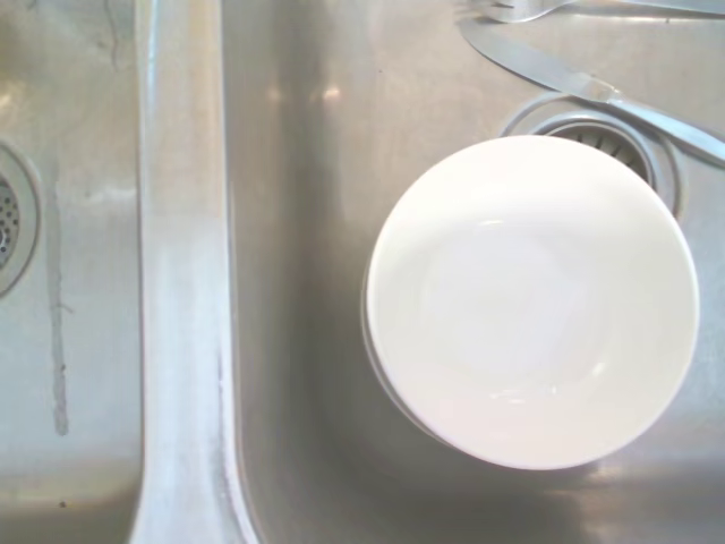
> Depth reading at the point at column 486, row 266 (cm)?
34.9 cm
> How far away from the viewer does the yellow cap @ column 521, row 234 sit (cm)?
Yellow cap not found
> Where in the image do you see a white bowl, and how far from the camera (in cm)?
column 532, row 299, 34.9 cm
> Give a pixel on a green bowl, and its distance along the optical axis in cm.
No green bowl visible
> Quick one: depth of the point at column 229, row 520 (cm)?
22.0 cm
